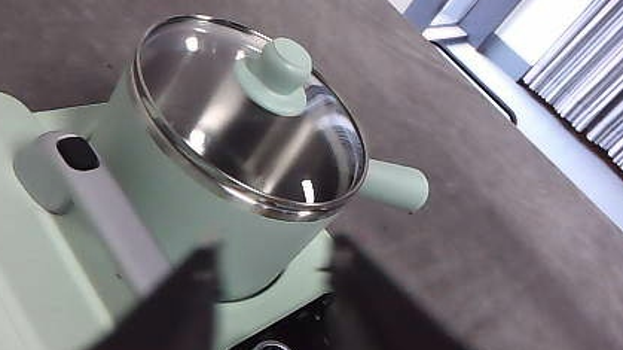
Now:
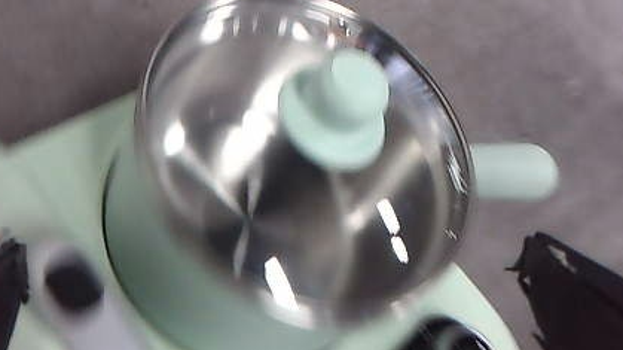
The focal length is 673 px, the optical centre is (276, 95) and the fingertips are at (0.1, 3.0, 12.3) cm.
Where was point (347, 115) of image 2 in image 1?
[284, 73]
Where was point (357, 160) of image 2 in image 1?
[288, 111]
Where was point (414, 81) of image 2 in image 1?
[327, 93]
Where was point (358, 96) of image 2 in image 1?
[293, 61]
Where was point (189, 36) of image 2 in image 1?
[168, 30]
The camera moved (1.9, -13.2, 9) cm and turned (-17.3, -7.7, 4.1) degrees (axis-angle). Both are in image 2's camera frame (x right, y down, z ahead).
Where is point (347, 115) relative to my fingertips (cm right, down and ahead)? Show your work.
Same point in image 1: (284, 73)
Lens distortion: small
Corrected for the turn = (284, 73) rotated by (17.3, 7.7, -4.1) degrees = (370, -145)
Disparity in y = -145 - 115 = -260 px
Pixels from centre = -145 - 95 = -240 px
Depth = (focal length * move down - pixels from centre * move ahead) / disparity = (673 * (-13.2) - (-240) * 9) / (-260) = (-8883.6 - (-2160)) / (-260) = -6723.6 / (-260) = 25.9 cm
Right of the camera = (x - centre x) * depth / focal length = (347 - 276) * 25.9 / 673 = 2.7 cm
Down from the camera = (y - centre y) * depth / focal length = (115 - 95) * 25.9 / 673 = 0.8 cm
Offset = (right, down, depth) - fingertips = (2.7, 0.8, 25.9) - (0.1, 3.0, 12.3) = (2.6, -2.2, 13.6) cm
If I closed now, would that point be between the fingertips? no
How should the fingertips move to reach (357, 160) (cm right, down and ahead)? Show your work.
Same point in image 1: (288, 111)
Lens distortion: small
Corrected for the turn = (288, 111) rotated by (17.3, 7.7, -4.1) degrees = (376, -103)
Disparity in y = -103 - 160 = -263 px
Pixels from centre = -103 - 95 = -198 px
Depth = (focal length * move down - pixels from centre * move ahead) / disparity = (673 * (-13.2) - (-198) * 9) / (-263) = (-8883.6 - (-1782)) / (-263) = -7101.6 / (-263) = 27.0 cm
Right of the camera = (x - centre x) * depth / focal length = (357 - 276) * 27.0 / 673 = 3.2 cm
Down from the camera = (y - centre y) * depth / focal length = (160 - 95) * 27.0 / 673 = 2.6 cm
Offset = (right, down, depth) - fingertips = (3.2, 2.6, 27.0) - (0.1, 3.0, 12.3) = (3.1, -0.4, 14.7) cm
If I closed now, would that point be between the fingertips? no
